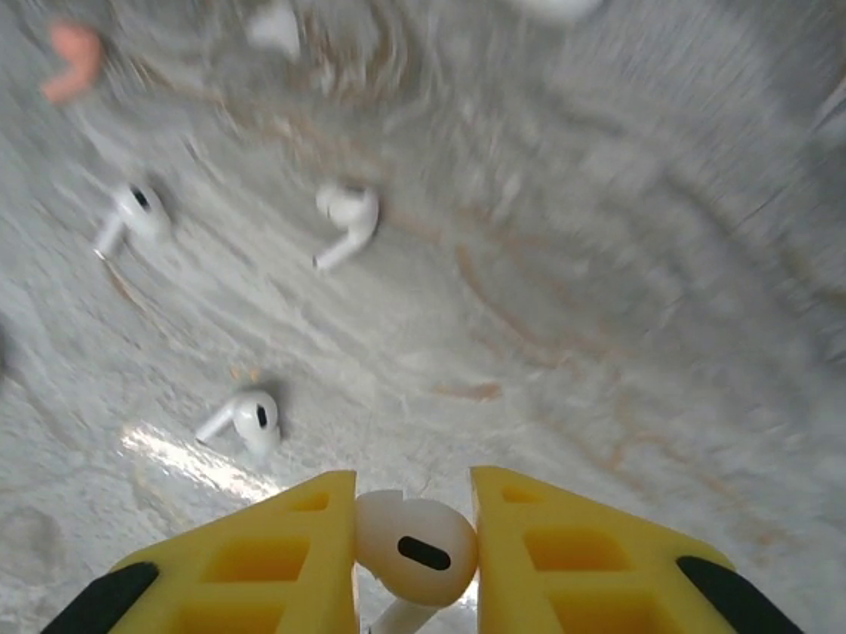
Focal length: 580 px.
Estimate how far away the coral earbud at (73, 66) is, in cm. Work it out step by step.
True span ~ 2.8 cm
Edge pixels: (69, 100), (80, 25)
Span in pixels = sqrt((80 - 69)**2 + (100 - 25)**2) = 76 px
Distance from the camera = focal length * true span / span in pixels = 580 * 2.8 / 76 = 21.4 cm
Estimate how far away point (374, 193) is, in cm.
19.8
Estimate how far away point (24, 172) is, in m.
0.226
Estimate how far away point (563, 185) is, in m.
0.196
